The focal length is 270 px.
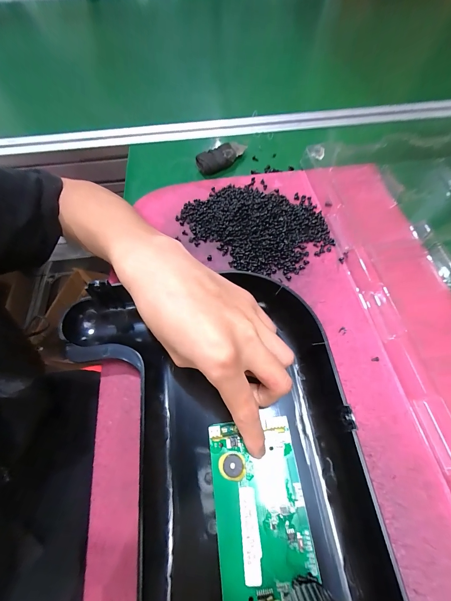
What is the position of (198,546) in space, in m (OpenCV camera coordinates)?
(-0.021, 0.188, 0.208)

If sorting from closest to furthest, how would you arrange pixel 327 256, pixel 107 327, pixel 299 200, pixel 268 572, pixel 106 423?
pixel 268 572 → pixel 106 423 → pixel 107 327 → pixel 327 256 → pixel 299 200

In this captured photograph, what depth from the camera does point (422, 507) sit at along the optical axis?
188mm

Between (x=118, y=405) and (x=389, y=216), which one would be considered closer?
(x=118, y=405)

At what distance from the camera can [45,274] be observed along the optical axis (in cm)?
117.0

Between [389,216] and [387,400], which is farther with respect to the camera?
[389,216]

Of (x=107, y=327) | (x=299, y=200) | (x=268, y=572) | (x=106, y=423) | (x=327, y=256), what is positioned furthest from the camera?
(x=299, y=200)

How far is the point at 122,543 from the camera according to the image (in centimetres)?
18.3

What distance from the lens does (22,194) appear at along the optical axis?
0.28 m

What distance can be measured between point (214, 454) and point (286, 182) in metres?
0.30

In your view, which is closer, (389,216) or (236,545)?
(236,545)

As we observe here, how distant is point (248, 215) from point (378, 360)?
0.613ft

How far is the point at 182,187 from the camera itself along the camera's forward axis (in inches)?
13.19

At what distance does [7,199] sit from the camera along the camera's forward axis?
265 millimetres

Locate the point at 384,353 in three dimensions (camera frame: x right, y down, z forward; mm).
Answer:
(138, 46, 235)

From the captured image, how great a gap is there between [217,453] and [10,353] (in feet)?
0.79

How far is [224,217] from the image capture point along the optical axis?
0.978ft

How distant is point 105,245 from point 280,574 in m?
0.25

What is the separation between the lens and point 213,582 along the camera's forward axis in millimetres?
196

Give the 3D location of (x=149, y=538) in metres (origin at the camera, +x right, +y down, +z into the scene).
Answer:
(-0.047, 0.147, 0.168)

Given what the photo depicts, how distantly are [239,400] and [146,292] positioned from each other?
0.305 ft

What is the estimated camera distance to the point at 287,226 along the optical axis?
0.29 metres

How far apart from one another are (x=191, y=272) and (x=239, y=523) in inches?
6.72
